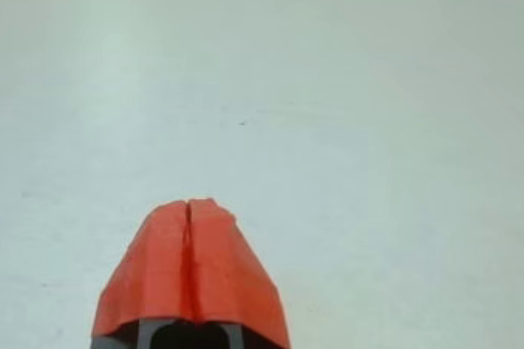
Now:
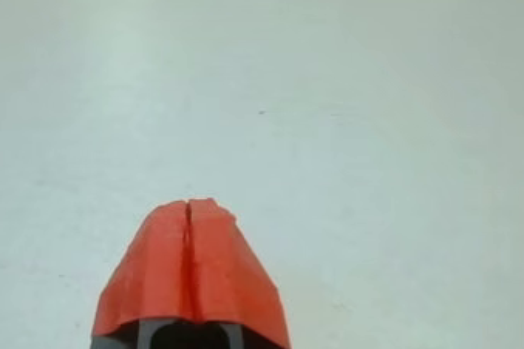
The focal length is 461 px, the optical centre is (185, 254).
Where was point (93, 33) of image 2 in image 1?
[80, 46]
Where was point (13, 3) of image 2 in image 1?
[0, 18]
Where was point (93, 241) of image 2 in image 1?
[77, 250]
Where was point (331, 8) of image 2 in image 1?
[313, 21]
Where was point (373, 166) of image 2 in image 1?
[352, 173]
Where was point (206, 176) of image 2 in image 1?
[189, 185]
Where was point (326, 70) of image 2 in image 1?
[308, 81]
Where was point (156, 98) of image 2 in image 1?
[141, 109]
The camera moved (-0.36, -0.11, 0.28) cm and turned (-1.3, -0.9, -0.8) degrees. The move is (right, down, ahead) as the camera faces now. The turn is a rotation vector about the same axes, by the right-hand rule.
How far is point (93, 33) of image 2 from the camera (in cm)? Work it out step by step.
In image 1: (80, 46)
Lens distortion: small
Corrected for the turn = (80, 46) rotated by (1.3, 0.9, 0.8) degrees = (90, 33)
Parallax in x = 90 - 93 = -3 px, too small to triangulate
Depth ~ 37.2 cm
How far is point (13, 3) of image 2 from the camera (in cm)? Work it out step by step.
In image 1: (0, 18)
Lens distortion: small
Corrected for the turn = (0, 18) rotated by (1.3, 0.9, 0.8) degrees = (10, 4)
Parallax in x = 10 - 13 = -3 px, too small to triangulate
Depth ~ 44.0 cm
